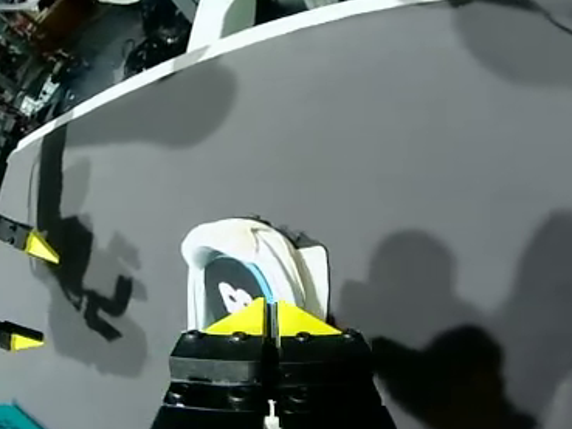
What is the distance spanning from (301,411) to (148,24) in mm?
2479

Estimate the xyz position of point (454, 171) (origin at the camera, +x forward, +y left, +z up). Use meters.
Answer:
(0.263, -0.151, 0.036)

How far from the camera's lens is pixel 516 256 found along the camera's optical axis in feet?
0.734

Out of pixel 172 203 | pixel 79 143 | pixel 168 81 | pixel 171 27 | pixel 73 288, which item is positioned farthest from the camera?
pixel 171 27

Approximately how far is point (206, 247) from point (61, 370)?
1.341 feet

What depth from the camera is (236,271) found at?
214mm

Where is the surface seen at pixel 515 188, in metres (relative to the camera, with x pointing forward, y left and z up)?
(0.237, -0.201, 0.018)

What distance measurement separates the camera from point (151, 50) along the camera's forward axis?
1.700 meters

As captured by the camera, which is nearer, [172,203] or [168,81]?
[172,203]

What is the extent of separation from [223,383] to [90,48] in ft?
10.453

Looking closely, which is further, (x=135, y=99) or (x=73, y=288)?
(x=135, y=99)

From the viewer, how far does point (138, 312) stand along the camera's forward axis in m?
0.348

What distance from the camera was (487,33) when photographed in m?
0.278

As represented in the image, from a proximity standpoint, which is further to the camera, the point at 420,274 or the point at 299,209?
the point at 299,209

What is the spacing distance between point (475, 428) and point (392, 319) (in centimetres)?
12.9

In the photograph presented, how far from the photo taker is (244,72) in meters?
0.392

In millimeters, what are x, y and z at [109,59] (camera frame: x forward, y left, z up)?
(2039, 1361, 1150)

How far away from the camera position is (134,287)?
360mm

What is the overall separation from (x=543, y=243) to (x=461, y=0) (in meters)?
0.303

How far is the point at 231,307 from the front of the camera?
0.738 feet

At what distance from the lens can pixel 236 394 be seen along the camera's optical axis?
73 mm

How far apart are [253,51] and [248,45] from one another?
0.019 meters

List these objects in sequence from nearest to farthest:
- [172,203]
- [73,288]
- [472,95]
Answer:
[472,95] < [172,203] < [73,288]
